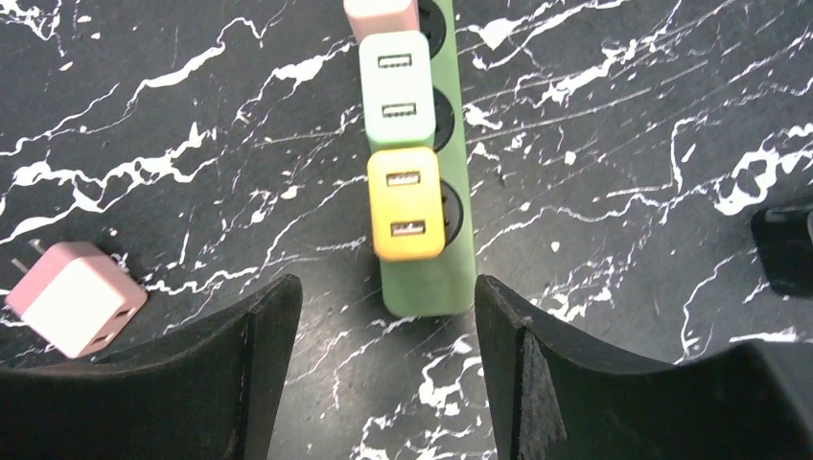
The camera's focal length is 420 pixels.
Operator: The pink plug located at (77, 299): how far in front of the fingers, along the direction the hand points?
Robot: 0.025 m
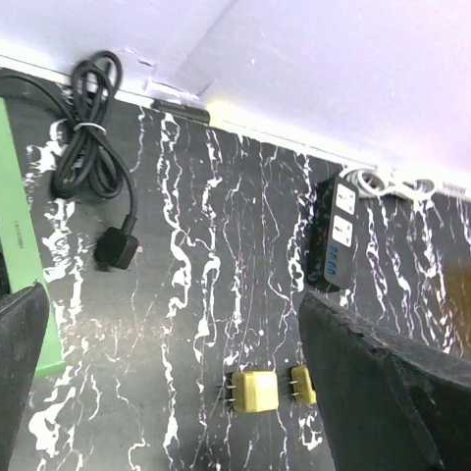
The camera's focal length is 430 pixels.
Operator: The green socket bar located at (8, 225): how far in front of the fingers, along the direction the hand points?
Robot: 0.153 m
